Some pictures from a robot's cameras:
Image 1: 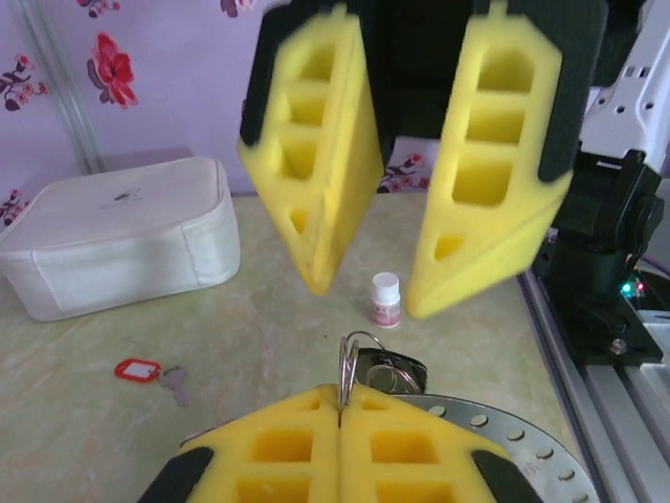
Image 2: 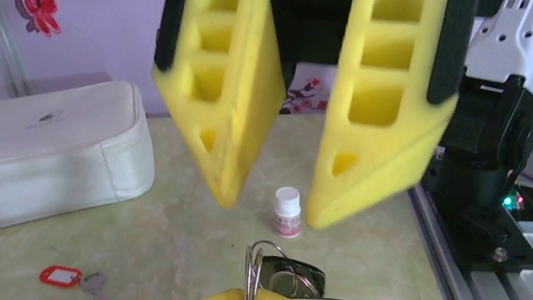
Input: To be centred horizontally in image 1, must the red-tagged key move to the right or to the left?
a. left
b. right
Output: b.
